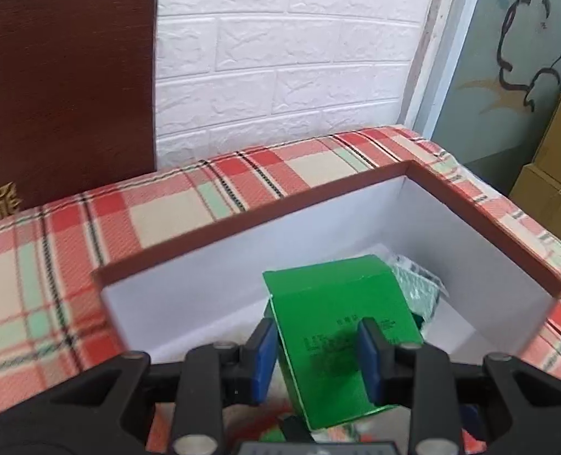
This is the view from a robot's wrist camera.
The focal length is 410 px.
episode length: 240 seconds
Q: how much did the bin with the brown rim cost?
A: can't tell from the photo
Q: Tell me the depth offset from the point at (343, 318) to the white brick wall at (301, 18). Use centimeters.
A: 32.6 centimeters
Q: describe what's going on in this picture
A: a gripper with black and blue fingers is reaching over an open white bin with a brown rim, which has a shiny green item and some other things inside. the bin sits on a plaid cloth, with a white brick wall behind it.
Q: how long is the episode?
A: 240 seconds
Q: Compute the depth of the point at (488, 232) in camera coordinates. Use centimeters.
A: 29.5 centimeters
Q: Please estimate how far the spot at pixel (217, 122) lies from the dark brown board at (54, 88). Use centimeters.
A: 22.0 centimeters
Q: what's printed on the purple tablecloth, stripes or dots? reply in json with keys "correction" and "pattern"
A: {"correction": "the tablecloth isn't purple, it's mostly red, green and cream", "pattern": "plaid stripes"}
